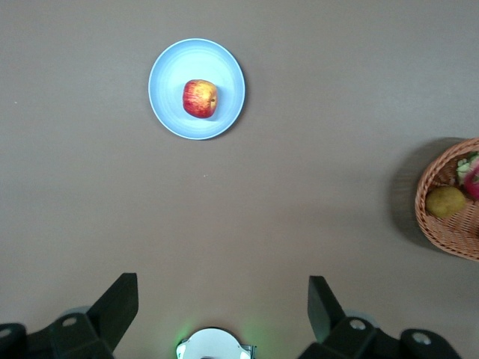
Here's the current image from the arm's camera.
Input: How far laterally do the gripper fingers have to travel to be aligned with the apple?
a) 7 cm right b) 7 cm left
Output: b)
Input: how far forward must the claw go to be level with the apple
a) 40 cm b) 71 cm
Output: a)
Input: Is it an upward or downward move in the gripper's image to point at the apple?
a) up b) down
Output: a)
